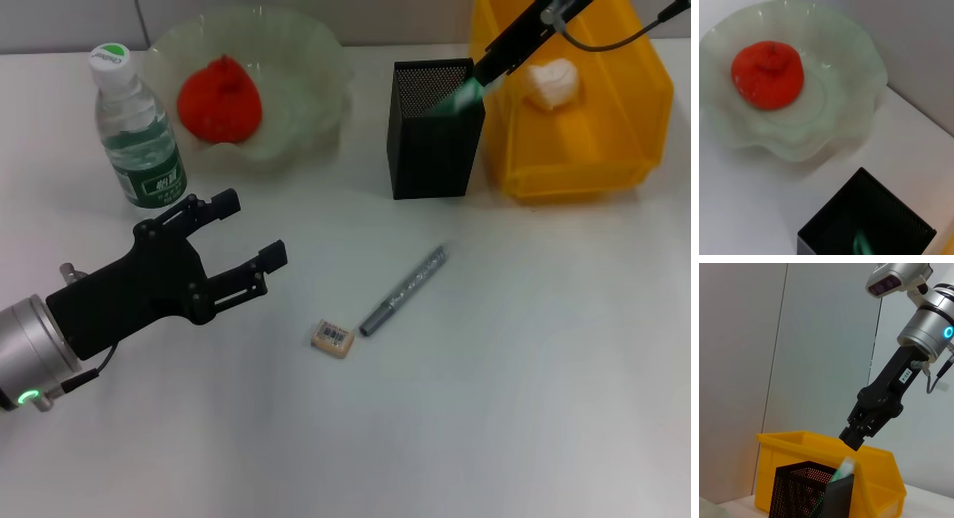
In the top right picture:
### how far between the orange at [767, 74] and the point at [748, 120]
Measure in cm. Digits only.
6.4

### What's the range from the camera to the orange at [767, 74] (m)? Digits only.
0.357

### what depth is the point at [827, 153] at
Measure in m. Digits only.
0.376

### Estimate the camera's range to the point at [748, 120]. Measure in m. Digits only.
0.383

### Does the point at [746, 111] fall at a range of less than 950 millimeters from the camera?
yes

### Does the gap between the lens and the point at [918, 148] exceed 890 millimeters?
no

